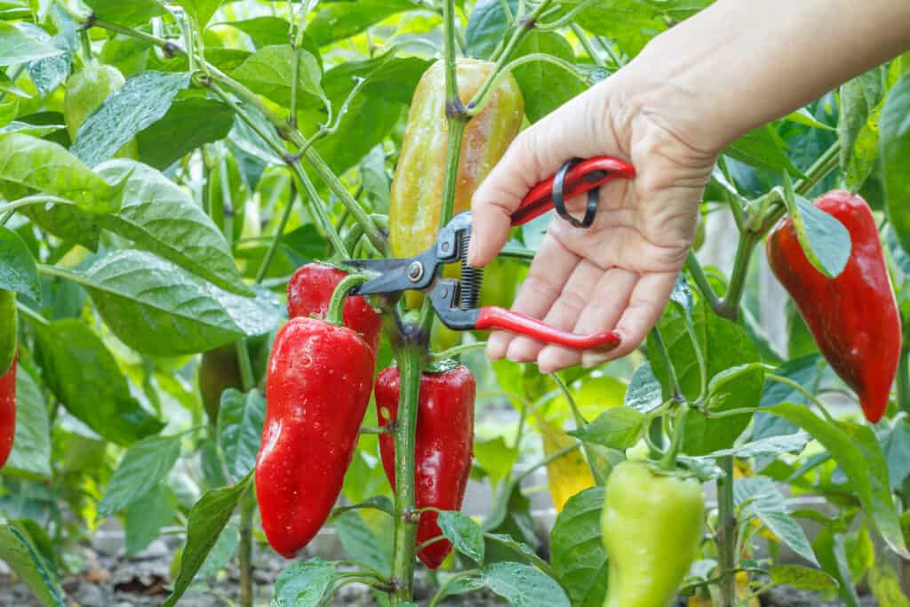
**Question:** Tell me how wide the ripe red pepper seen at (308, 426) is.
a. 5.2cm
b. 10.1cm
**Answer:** a

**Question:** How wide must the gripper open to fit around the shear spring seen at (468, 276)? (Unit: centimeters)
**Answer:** 1.2cm.

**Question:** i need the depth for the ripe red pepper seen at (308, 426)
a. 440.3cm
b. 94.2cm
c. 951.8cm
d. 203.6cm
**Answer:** b

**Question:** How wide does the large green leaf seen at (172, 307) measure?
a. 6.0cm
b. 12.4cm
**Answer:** a

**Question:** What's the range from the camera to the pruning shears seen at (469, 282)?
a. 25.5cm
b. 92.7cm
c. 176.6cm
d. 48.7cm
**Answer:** b

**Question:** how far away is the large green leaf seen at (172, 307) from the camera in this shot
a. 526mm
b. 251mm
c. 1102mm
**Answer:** c

